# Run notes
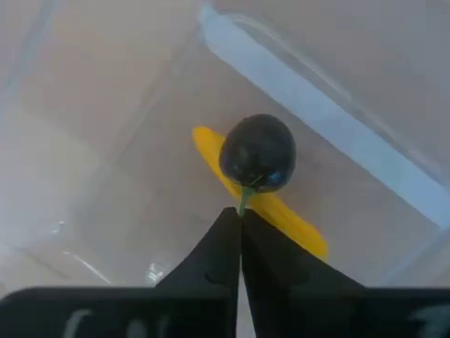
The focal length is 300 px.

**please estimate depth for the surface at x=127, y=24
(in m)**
0.116

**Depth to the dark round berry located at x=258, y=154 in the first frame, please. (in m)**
0.103

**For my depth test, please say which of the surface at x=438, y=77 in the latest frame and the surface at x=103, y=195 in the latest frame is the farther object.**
surface at x=103, y=195 in the latest frame

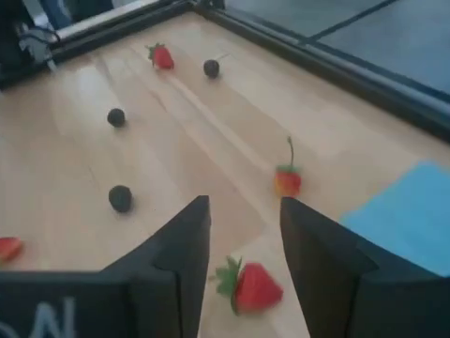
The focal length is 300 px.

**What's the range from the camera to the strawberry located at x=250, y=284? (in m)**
0.205

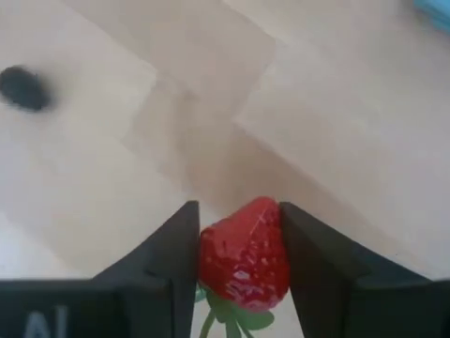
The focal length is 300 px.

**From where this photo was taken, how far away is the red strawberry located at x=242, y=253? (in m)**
0.091

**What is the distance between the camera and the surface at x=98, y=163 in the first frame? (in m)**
0.132

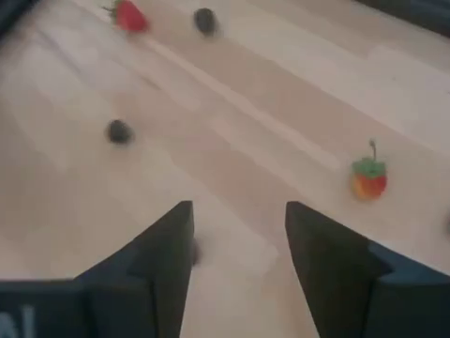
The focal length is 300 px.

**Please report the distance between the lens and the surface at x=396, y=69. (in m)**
0.271

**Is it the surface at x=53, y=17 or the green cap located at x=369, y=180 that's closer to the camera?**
green cap located at x=369, y=180

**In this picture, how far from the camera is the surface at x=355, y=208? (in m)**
0.248

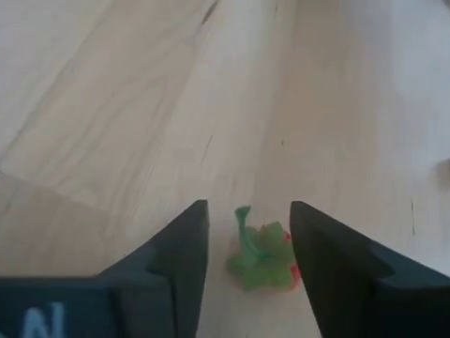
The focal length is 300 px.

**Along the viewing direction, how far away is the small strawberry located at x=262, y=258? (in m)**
0.116

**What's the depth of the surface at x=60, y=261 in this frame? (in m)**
0.084

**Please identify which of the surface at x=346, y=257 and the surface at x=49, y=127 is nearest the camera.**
surface at x=346, y=257

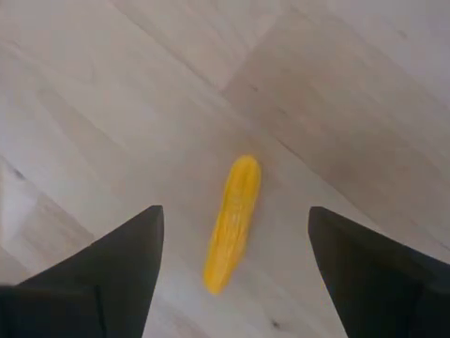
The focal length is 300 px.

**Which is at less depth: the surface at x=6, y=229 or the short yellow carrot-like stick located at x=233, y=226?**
short yellow carrot-like stick located at x=233, y=226

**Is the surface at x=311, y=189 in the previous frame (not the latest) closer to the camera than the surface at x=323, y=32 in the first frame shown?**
no

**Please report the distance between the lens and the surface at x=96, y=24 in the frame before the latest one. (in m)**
0.114

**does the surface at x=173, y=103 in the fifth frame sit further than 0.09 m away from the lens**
yes

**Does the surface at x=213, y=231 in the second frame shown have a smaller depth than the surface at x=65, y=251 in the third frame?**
no

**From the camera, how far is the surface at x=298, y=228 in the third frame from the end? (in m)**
0.094

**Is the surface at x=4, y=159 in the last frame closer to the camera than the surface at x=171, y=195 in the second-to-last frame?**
no

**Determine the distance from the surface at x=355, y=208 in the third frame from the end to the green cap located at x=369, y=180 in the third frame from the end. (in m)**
0.027

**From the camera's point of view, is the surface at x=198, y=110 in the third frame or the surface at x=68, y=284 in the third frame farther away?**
surface at x=198, y=110 in the third frame

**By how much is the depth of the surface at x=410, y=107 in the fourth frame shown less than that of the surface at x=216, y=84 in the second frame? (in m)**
0.173

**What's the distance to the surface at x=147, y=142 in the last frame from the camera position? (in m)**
0.122

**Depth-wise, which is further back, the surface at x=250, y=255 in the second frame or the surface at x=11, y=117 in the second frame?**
surface at x=11, y=117 in the second frame

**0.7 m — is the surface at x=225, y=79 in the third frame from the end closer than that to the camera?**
yes

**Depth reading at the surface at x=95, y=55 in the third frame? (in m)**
0.171

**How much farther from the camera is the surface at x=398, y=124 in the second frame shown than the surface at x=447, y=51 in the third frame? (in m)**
0.185

